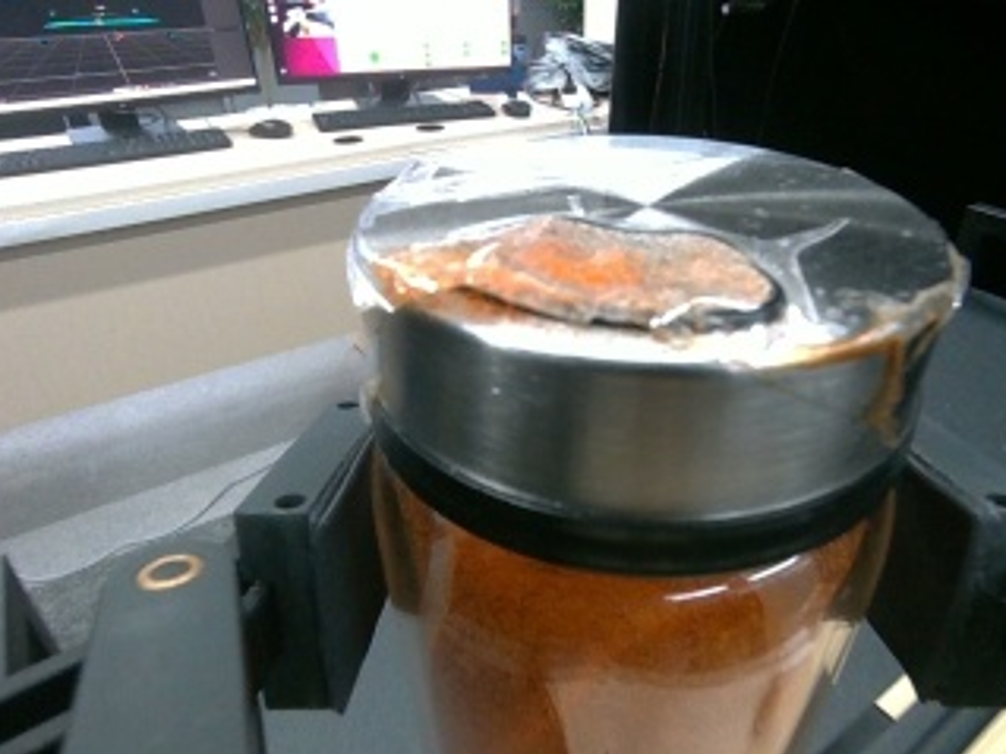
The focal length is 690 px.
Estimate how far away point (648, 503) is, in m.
0.060
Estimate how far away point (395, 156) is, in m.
1.512
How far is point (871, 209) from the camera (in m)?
0.077
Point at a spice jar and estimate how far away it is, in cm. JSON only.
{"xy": [654, 304], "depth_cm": 6.0}
